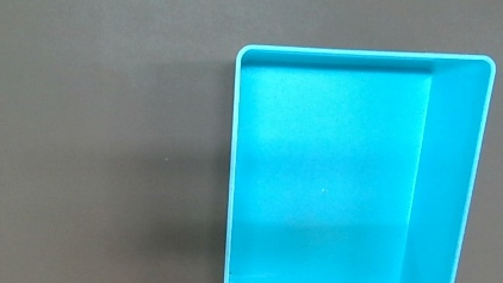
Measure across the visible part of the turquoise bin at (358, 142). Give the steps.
Physical size: about 25.5 cm
Edge pixels: (229, 197), (468, 209)
Apparent size = sqrt((468 - 229)^2 + (209 - 197)^2) = 239 px
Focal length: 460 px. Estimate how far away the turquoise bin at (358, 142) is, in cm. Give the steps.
Distance from the camera = focal length * physical size / apparent size = 460 * 25.5 / 239 = 49.1 cm
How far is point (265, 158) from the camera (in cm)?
54.8
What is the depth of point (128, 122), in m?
0.537
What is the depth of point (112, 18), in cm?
50.7
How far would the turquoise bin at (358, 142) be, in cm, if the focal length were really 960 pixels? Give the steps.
Distance from the camera = focal length * physical size / apparent size = 960 * 25.5 / 239 = 102.4 cm
